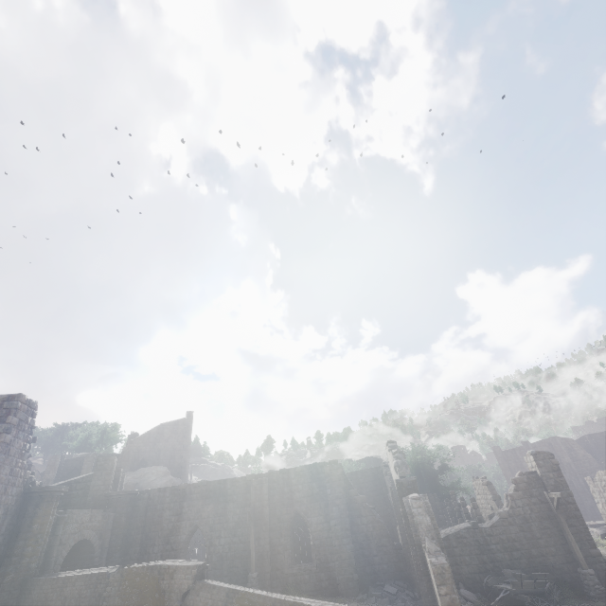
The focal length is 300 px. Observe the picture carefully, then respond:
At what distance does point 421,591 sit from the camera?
529 inches

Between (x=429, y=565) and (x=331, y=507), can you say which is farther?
(x=331, y=507)

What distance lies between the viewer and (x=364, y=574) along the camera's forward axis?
19.0 m

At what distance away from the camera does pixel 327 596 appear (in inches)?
732

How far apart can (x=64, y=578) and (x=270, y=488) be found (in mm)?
12014

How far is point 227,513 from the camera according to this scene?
22.1 metres

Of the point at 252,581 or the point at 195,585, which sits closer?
the point at 195,585

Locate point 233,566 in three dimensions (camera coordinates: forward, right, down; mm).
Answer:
(20375, -4680, 17733)

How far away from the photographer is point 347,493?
70.5 feet

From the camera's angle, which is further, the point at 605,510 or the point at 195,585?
the point at 605,510

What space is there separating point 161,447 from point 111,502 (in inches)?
1380

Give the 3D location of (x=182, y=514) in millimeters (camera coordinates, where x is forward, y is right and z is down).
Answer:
(22594, -9002, 15780)

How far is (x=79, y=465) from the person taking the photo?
5156cm

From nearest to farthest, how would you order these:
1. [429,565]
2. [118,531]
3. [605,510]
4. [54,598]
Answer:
[429,565], [54,598], [118,531], [605,510]

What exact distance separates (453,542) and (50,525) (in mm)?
23820

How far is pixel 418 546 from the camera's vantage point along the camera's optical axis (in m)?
11.6

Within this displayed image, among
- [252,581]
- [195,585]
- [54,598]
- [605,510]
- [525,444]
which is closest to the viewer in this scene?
[195,585]

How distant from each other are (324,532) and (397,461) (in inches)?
382

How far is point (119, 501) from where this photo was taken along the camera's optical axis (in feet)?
74.3

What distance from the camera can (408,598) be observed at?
16.7 metres

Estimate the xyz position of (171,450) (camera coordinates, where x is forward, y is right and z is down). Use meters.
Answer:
(54.56, -23.62, 26.51)

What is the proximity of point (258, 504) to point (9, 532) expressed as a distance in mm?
13675

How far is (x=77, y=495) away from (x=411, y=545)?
23.7 meters
